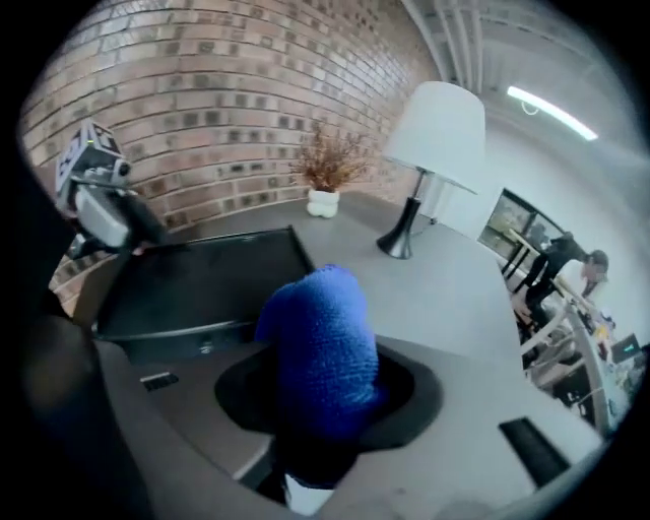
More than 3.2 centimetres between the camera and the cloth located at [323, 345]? Yes.
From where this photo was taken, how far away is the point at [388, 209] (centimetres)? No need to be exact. Approx. 65 centimetres.
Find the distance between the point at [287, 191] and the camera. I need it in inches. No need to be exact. Approx. 26 inches.
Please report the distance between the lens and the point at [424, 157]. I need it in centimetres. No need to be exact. Approx. 19 centimetres.
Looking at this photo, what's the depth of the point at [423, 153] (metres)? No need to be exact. Approx. 0.19 metres.
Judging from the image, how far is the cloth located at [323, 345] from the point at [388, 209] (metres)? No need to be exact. Approx. 0.70 metres.
